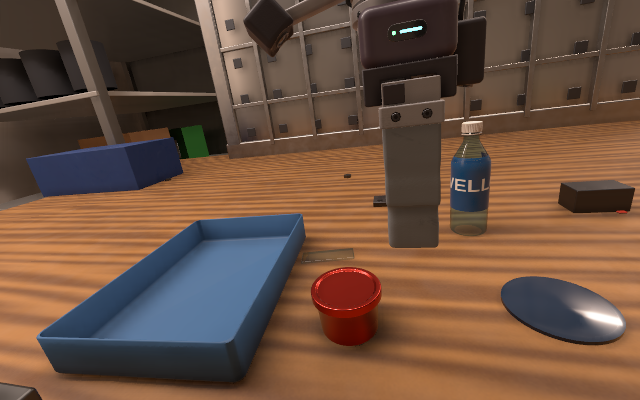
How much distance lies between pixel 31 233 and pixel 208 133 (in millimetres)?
2512

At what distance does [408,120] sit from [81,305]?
16.20 inches

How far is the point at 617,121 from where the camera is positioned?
121.9 centimetres

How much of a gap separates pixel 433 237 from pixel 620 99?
1673 mm

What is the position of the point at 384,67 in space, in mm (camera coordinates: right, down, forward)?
(35, -71, 151)

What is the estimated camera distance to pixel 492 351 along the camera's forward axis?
25.9 centimetres

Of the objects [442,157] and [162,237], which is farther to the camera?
[442,157]

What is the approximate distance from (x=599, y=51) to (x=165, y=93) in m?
2.25

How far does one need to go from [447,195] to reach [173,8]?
10.811 feet

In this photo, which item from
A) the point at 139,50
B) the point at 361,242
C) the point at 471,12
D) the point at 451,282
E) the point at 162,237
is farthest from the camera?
the point at 139,50

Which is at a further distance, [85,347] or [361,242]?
[361,242]

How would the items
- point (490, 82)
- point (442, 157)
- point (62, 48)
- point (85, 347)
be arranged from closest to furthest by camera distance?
point (85, 347) → point (442, 157) → point (490, 82) → point (62, 48)

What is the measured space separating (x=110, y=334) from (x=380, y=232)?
419mm

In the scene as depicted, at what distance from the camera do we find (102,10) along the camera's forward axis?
5.557 feet

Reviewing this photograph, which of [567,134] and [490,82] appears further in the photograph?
[490,82]

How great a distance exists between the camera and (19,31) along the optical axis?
1835 mm

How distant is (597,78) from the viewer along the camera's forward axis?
117.9 cm

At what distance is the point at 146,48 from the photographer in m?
2.62

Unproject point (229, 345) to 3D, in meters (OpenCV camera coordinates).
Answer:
(-0.080, 0.128, 0.247)

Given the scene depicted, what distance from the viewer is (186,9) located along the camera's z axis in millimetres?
2726

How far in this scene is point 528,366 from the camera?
9.49 inches

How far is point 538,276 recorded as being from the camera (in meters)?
0.34

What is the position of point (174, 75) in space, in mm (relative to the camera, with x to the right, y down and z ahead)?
(-1541, -1319, 2980)
